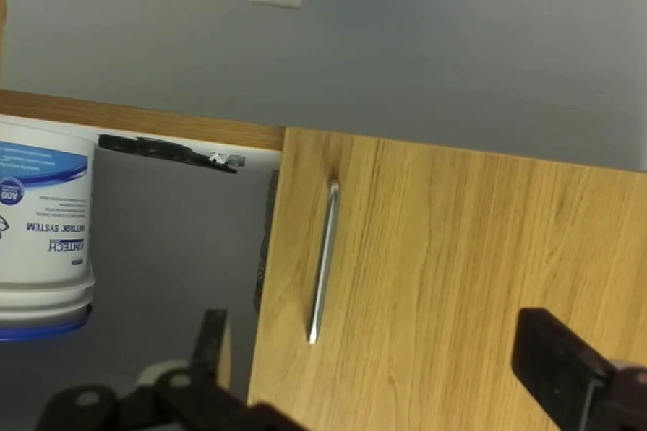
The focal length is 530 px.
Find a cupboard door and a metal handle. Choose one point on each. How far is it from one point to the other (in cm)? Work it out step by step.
Cupboard door: at (450, 274), depth ≈ 34.1 cm
Metal handle: at (324, 260), depth ≈ 32.9 cm
Gap across the image ≈ 8.3 cm
Depth gap = 34.1 − 32.9 = 1.2 cm
Straight-line distance = √(gap across the image² + depth gap²) = √(8.3² + 1.2²) = 8.4 cm
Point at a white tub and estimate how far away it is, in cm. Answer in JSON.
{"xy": [39, 215], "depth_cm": 47.1}
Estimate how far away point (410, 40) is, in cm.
68.8
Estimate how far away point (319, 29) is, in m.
0.70
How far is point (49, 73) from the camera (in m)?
0.72
